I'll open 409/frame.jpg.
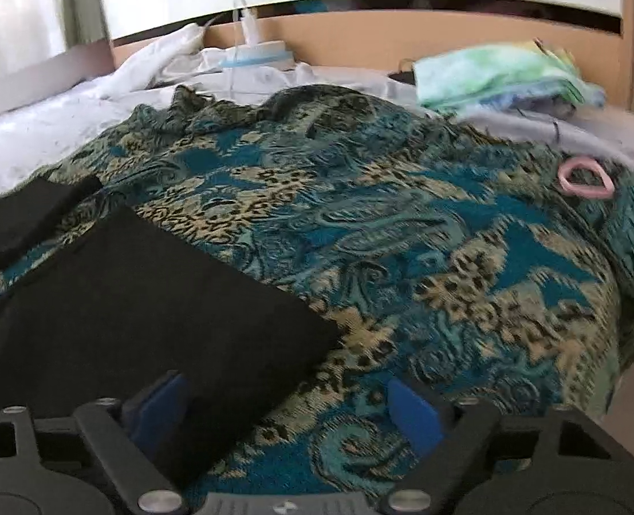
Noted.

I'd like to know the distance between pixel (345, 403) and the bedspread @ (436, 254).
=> They're about 0.098 m apart.
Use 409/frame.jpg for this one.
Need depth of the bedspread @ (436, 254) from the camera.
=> It's roughly 0.216 m from the lens.
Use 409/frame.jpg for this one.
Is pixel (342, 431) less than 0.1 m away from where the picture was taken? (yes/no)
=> No
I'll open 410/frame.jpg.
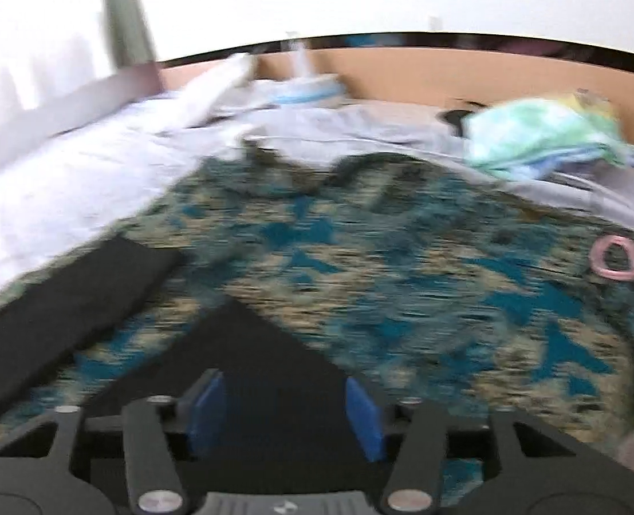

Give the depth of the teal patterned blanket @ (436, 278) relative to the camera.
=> About 0.322 m from the camera.
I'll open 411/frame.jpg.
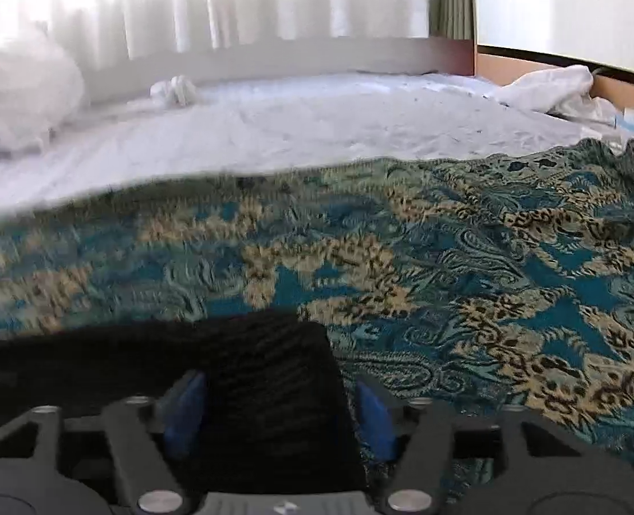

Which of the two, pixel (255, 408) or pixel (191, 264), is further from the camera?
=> Looks like pixel (191, 264).
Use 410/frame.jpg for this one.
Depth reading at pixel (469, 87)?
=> 0.661 m, roughly.
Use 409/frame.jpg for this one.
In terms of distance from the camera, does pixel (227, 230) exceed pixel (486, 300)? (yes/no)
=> Yes
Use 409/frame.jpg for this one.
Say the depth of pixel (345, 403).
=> Roughly 0.153 m.
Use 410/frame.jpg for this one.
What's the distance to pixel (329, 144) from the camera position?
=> That's 0.616 m.
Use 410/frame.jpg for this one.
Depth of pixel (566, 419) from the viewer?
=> I'd say 0.204 m.
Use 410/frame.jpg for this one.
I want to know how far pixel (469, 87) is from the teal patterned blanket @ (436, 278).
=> approx 0.488 m
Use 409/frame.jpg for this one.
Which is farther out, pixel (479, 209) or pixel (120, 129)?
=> Pixel (120, 129) is the farther one.
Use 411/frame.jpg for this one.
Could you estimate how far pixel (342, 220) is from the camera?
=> Its depth is about 0.370 m.
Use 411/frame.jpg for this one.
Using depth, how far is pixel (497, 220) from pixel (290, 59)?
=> Best guess: 1.305 m.
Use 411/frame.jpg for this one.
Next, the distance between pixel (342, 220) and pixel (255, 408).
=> Around 0.258 m, point to point.
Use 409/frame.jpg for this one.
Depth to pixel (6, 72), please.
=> I'd estimate 1.134 m.
